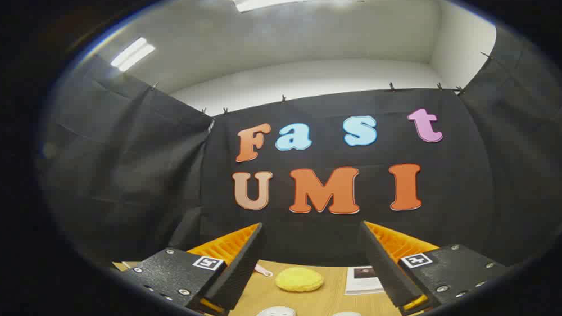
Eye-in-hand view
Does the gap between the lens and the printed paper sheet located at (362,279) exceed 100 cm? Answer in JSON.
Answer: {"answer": false}
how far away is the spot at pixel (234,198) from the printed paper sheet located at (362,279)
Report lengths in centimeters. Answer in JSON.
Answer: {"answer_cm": 81.2}
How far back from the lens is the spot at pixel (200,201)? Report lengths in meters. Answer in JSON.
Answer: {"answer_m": 1.109}
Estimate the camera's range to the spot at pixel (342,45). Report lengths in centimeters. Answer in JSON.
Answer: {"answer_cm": 168.9}
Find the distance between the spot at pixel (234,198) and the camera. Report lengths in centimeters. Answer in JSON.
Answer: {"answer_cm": 102.1}
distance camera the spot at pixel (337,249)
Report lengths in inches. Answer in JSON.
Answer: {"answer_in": 28.5}
